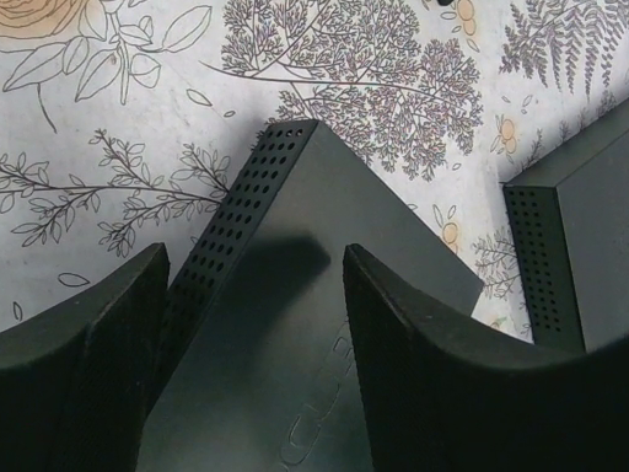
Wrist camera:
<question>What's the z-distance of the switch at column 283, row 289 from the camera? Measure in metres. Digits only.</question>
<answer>0.148</answer>
